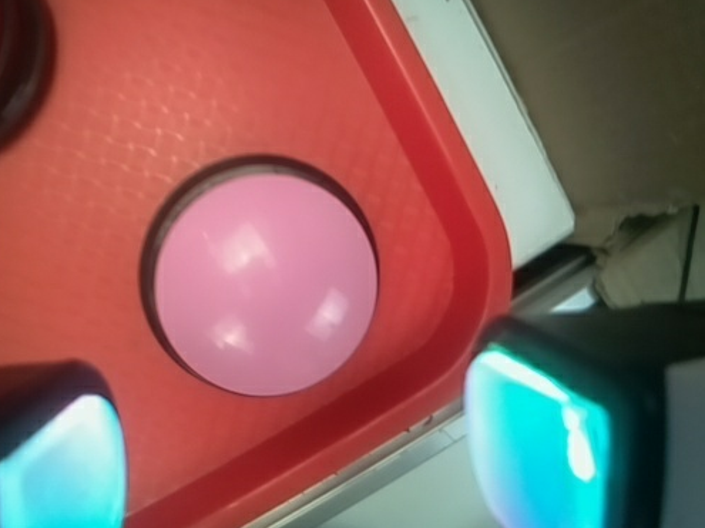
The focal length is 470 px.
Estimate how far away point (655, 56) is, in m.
0.140
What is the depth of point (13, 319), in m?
0.168
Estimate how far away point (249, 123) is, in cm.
17.9
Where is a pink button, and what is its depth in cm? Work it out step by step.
Position in the image: (264, 276)
Edge pixels: (259, 157), (259, 396)
Size in the image = 396 - 157 = 239 px
Real size: about 7.8 cm
Distance from the camera = focal length * real size / size in the image = 470 * 7.8 / 239 = 15.3 cm
